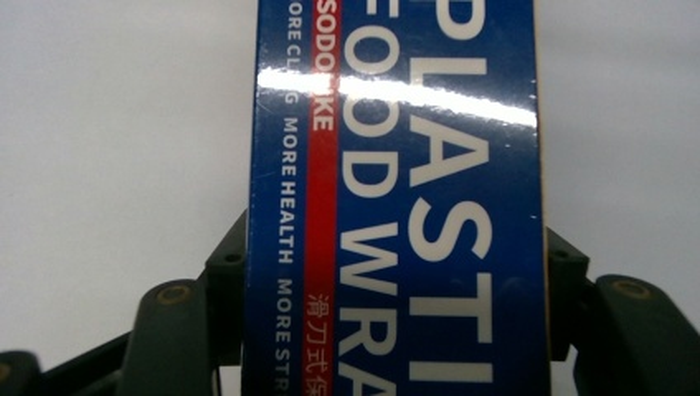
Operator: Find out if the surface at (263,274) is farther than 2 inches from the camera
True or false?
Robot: True.
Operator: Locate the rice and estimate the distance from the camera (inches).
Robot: I can't spot any rice.
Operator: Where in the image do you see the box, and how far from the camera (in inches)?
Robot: (413,165), 2.5 inches
